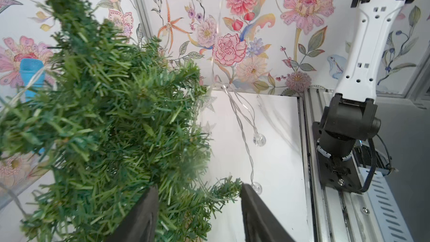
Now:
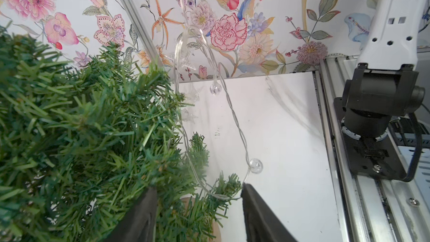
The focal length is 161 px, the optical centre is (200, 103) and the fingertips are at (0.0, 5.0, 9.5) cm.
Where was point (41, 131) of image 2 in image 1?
[101, 93]
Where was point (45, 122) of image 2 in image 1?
[104, 86]
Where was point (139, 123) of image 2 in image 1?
[170, 104]
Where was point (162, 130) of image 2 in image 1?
[186, 112]
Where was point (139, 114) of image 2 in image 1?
[168, 98]
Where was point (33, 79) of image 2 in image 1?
[107, 52]
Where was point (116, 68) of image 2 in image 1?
[156, 58]
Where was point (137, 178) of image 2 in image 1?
[162, 148]
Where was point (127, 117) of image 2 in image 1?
[162, 99]
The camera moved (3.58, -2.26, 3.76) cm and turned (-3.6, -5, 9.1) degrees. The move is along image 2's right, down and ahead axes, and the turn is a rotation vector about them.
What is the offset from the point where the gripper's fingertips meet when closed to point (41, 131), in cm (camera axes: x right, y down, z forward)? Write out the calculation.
In image 1: (101, 93)
Lens distortion: small
With the camera's turn undone = (101, 93) rotated by (3.6, 5, -9.1) degrees = (118, 98)
Parallax in x = 118 - 41 = 77 px
Pixels from centre = 118 - 200 = -82 px
Depth = (focal length * move right - pixels from centre * move ahead) / parallax = (161 * 3.58 - (-82) * 3.76) / 77 = (576.38 - (-308.32)) / 77 = 884.7 / 77 = 11.5 cm
Right of the camera = (x - centre x) * depth / focal length = (41 - 200) * 11.5 / 161 = -11.4 cm
Down from the camera = (y - centre y) * depth / focal length = (131 - 103) * 11.5 / 161 = 2.0 cm
From the fingertips = (right, down, depth) - fingertips = (-11.4, 2.0, 11.5) - (0.0, 5.0, 9.5) = (-11.4, -3.0, 2.0) cm
If I closed now, would that point be between the fingertips? no
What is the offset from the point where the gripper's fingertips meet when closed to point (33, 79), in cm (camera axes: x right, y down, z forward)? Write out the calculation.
In image 1: (107, 52)
Lens distortion: small
With the camera's turn undone = (107, 52) rotated by (3.6, 5, -9.1) degrees = (116, 57)
Parallax in x = 116 - 33 = 83 px
Pixels from centre = 116 - 200 = -84 px
Depth = (focal length * move right - pixels from centre * move ahead) / parallax = (161 * 3.58 - (-84) * 3.76) / 83 = (576.38 - (-315.84)) / 83 = 892.22 / 83 = 10.7 cm
Right of the camera = (x - centre x) * depth / focal length = (33 - 200) * 10.7 / 161 = -11.1 cm
Down from the camera = (y - centre y) * depth / focal length = (79 - 103) * 10.7 / 161 = -1.6 cm
From the fingertips = (right, down, depth) - fingertips = (-11.1, -1.6, 10.7) - (0.0, 5.0, 9.5) = (-11.1, -6.6, 1.2) cm
If I closed now, would that point be between the fingertips? no
